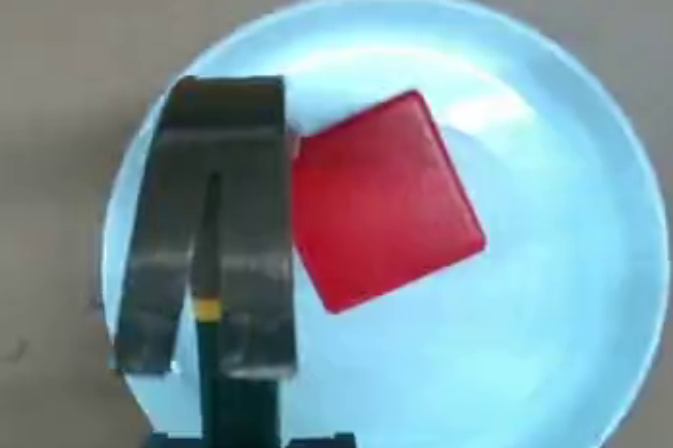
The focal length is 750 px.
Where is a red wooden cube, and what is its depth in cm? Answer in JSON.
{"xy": [385, 226], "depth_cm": 20.7}
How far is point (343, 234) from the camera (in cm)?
20.8
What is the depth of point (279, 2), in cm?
25.3
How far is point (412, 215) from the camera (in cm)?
20.6
